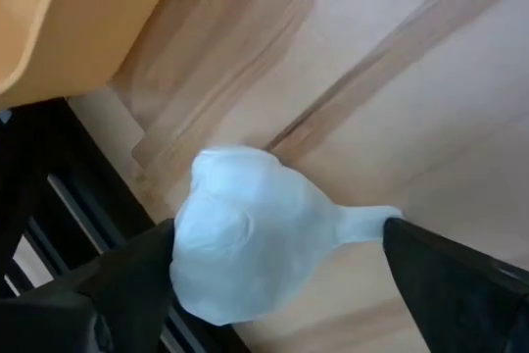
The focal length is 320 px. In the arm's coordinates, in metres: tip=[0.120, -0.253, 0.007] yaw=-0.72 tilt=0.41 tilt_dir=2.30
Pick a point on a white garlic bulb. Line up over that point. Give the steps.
White garlic bulb: at (243, 230)
Going straight down, the gripper lands at: (284, 235)
Gap right in the picture ~ -0.007 m
Gap up in the picture ~ 0.009 m
Picture right, in the arm's axes = (cos(yaw), sin(yaw)) = (cos(-0.72), sin(-0.72)) = (0.752, -0.659)
Picture up, in the arm's axes = (-sin(yaw), cos(yaw)) = (0.659, 0.752)
Move = gap right * picture right + gap up * picture up = -0.007 * (0.752, -0.659) + 0.009 * (0.659, 0.752) = (0.001, 0.011) m
New position = tip + move = (0.120, -0.253) + (0.001, 0.011) = (0.121, -0.242) m
Length of the move = sqrt(0.001**2 + 0.011**2) = 0.011 m
Lined up before the move (within 0.02 m)? 0.011 < 0.02, so yes
